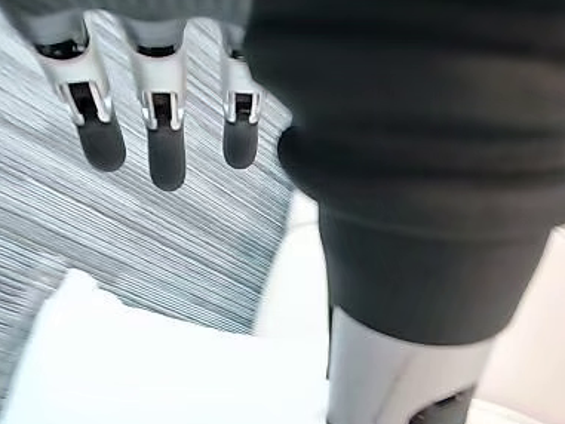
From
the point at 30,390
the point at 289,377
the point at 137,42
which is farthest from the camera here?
the point at 30,390

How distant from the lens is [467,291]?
2.50 inches

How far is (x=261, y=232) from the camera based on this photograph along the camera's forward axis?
68.5 centimetres

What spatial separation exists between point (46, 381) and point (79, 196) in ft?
0.731

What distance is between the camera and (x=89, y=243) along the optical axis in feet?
1.685

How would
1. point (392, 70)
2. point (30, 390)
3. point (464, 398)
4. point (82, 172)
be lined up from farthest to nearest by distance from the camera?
point (82, 172) → point (30, 390) → point (464, 398) → point (392, 70)

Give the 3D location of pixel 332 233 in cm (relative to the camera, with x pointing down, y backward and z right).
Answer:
(0.3, -6.8, 0.7)

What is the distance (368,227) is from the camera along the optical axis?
0.208 feet

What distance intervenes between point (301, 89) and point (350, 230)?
2.0 centimetres

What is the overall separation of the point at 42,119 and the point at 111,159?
413 millimetres

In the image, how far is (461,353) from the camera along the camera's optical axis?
7.0cm

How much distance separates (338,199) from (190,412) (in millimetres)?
286

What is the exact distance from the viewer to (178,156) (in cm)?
18.2

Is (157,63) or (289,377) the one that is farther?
(289,377)

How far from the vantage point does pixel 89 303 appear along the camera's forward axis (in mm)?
459

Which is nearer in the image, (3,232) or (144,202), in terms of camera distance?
(3,232)

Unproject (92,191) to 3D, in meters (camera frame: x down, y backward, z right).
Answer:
(-0.024, -0.531, -0.228)

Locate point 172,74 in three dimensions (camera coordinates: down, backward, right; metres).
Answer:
(-0.045, -0.152, -0.036)

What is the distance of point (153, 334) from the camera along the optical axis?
14.69 inches

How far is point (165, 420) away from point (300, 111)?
0.301m

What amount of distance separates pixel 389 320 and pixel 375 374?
0.013 meters

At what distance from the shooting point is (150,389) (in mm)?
325

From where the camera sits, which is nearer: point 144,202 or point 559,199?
point 559,199
